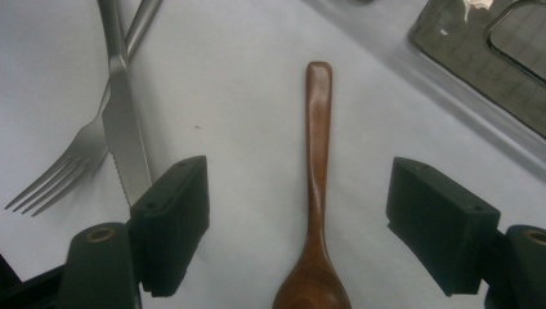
Operator: Give me the range from the camera to the knife at 121,135. I need it in cm. No need to be exact.
Robot: 16 cm
Operator: Give me the depth of the fork at 71,160. I need it in cm. No need to be exact.
Robot: 17 cm
Operator: How far apart are the wooden spoon at 316,160 and the knife at 121,135 in real space, point to point, in cm? No need to be exact.
Robot: 11 cm
Operator: What is the depth value of the wooden spoon at 316,160, in cm? No need to be exact.
Robot: 16 cm
Operator: Using depth, how far is the surface at 511,122 from the surface at 131,166, in cm? No need to be exact.
Robot: 22 cm
Operator: how far away is the surface at 112,35 from the fork at 71,160
I need it in cm. No need to be exact.
Robot: 8 cm
Operator: I'd like the distance from the camera to the surface at 511,122. I need it in cm. No need to be exact.
Robot: 17 cm
Operator: Tell me the distance from the viewpoint to the surface at 141,174. I need it in cm. No need to be exact.
Robot: 15 cm
